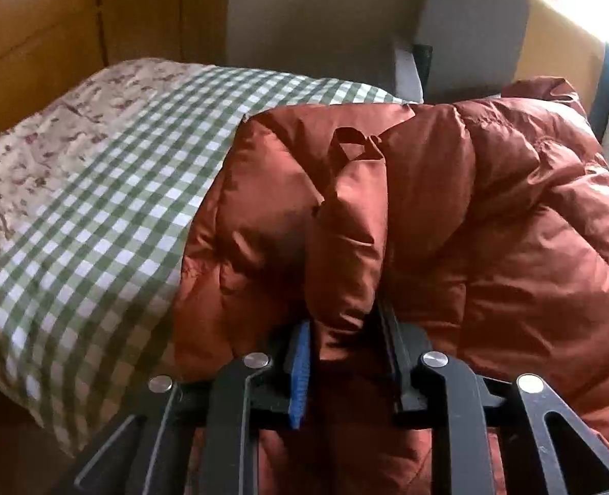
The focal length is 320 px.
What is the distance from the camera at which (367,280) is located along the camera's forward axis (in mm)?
102

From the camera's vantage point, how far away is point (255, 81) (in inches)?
18.02

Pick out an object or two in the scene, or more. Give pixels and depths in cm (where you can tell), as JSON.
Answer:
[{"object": "floral quilt", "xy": [14, 168]}, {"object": "rust-orange puffer jacket", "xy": [472, 230], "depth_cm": 12.4}, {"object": "green-and-white checked cover", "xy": [105, 210], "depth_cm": 26.7}]

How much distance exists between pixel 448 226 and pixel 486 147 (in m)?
0.04

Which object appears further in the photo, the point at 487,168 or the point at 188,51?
the point at 188,51

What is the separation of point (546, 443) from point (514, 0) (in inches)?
48.64

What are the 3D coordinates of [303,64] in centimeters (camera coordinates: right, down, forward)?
(-2.5, -79.0, 121.7)

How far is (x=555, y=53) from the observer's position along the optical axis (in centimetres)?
69.2

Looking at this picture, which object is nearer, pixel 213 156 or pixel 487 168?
pixel 487 168

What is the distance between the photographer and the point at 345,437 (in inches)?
3.83

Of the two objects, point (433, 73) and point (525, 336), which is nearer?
point (525, 336)

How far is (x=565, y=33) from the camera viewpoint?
0.63 metres

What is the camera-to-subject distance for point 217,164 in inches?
13.12

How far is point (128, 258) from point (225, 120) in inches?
9.23

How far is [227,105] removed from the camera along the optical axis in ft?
1.33

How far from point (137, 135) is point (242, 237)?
31.7cm

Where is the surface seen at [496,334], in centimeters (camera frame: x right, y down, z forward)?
(7.7, 3.7, 10.9)

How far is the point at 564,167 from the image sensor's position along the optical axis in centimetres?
11.3
